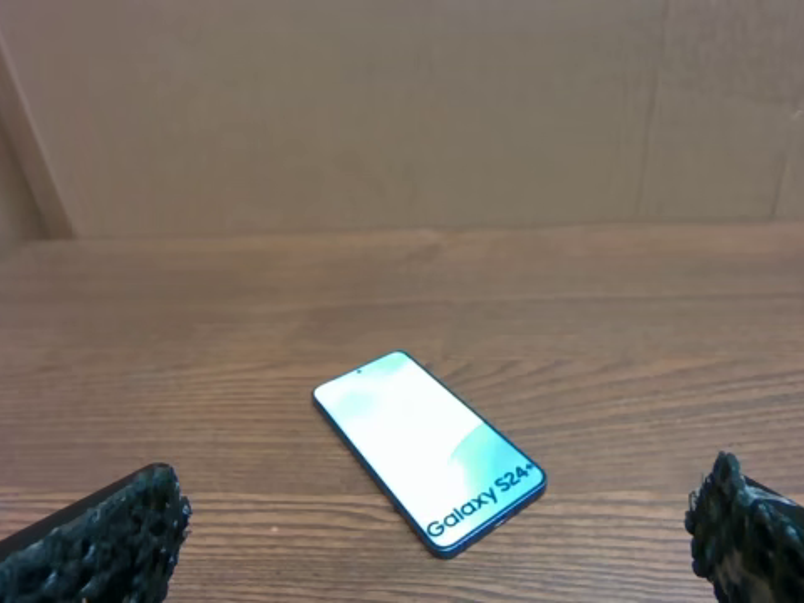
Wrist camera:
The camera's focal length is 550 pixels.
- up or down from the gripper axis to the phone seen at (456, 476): down
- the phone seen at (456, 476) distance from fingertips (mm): 214
